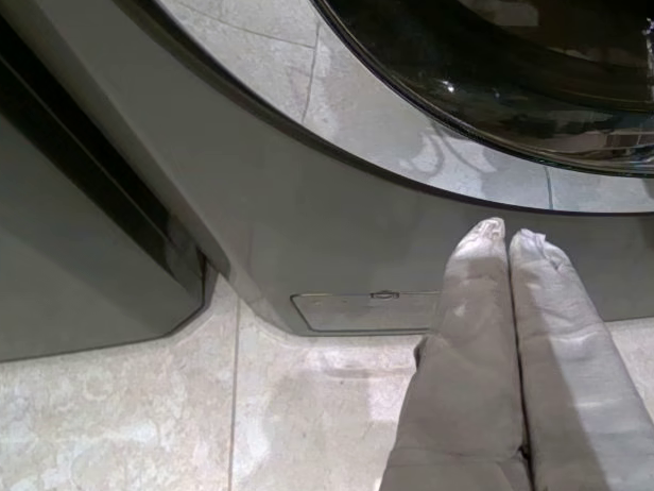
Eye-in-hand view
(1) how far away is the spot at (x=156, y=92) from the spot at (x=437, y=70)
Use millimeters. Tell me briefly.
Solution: ~129 millimeters
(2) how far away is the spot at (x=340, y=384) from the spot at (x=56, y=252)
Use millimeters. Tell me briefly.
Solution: ~301 millimeters
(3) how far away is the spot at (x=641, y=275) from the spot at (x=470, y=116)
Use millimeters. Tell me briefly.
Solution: ~316 millimeters
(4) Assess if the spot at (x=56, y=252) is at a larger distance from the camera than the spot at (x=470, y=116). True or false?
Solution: True
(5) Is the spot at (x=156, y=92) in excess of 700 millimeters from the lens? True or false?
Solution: False
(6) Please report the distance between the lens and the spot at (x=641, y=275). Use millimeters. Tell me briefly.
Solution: Somewhere near 557 millimeters.
